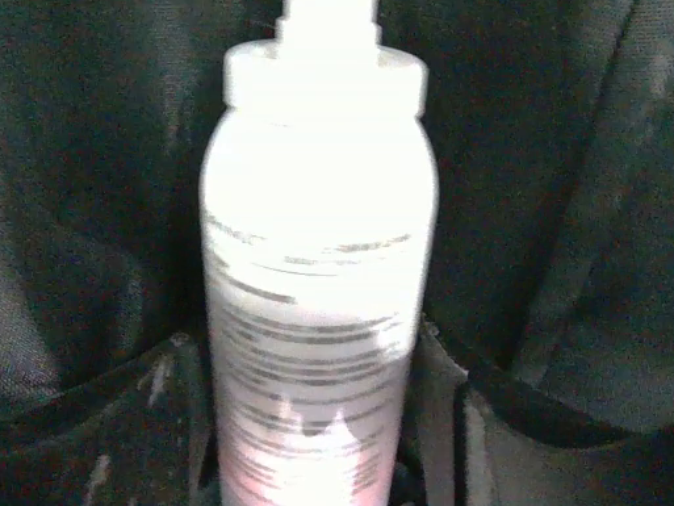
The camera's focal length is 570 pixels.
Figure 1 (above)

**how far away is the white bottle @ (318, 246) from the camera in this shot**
3.5 inches.

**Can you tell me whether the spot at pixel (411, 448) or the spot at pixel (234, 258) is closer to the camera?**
The spot at pixel (234, 258).

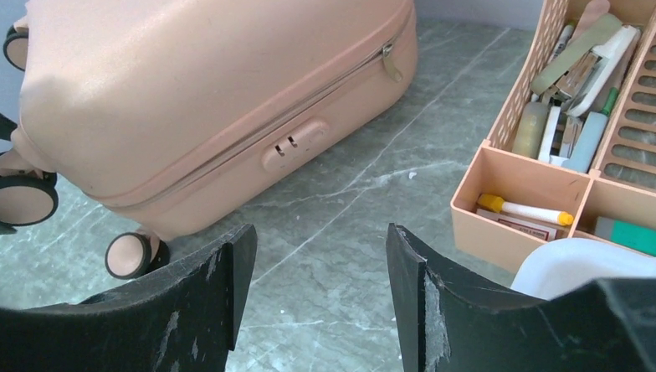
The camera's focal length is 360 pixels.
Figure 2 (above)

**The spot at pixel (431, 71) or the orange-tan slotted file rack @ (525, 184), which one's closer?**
The orange-tan slotted file rack @ (525, 184).

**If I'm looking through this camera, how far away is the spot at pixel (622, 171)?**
13.3 inches.

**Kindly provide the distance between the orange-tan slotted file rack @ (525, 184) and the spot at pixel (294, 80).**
8.8 inches.

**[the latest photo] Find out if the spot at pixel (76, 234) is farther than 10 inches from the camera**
Yes.

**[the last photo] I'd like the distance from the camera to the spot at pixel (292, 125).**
14.4 inches.

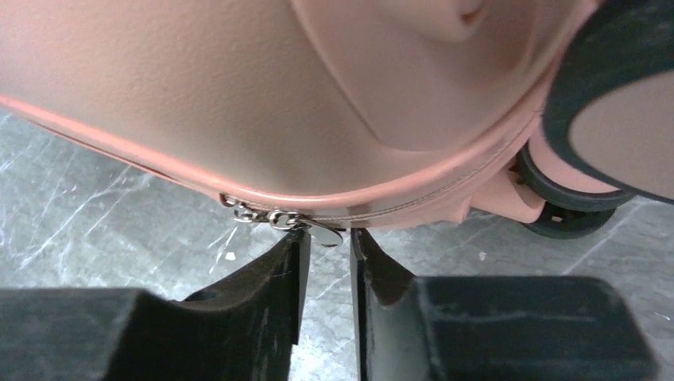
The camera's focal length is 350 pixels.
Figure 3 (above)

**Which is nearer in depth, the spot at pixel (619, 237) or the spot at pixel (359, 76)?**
The spot at pixel (359, 76).

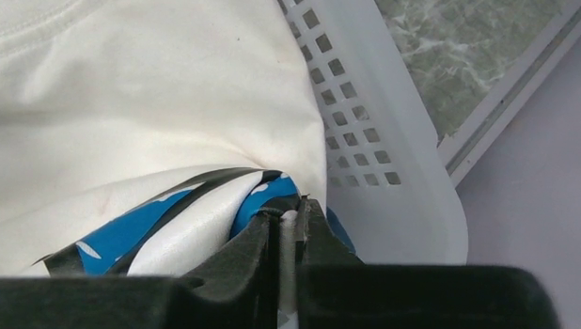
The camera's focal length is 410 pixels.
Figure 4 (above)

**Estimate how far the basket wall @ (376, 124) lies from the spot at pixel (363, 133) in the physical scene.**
0.4 inches.

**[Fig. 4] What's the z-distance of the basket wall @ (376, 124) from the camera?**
6.3 inches.

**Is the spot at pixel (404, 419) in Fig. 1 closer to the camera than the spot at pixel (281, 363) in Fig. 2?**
Yes.

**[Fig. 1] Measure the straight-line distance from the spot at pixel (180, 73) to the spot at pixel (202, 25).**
0.4 inches.

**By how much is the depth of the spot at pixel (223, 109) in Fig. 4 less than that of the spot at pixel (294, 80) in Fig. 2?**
6.2 inches.

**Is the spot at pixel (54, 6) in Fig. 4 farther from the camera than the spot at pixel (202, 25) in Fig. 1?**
Yes.

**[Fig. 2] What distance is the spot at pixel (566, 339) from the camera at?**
1.5 inches.

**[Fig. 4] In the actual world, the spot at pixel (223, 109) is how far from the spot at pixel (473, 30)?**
8.1 inches.

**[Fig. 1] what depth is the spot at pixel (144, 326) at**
4.8 inches.

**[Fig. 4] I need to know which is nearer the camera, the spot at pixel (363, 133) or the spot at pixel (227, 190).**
The spot at pixel (227, 190).

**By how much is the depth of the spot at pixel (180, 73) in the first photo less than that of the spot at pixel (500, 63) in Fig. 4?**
7.7 inches.

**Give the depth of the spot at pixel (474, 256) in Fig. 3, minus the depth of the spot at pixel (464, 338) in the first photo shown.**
2.2 inches.

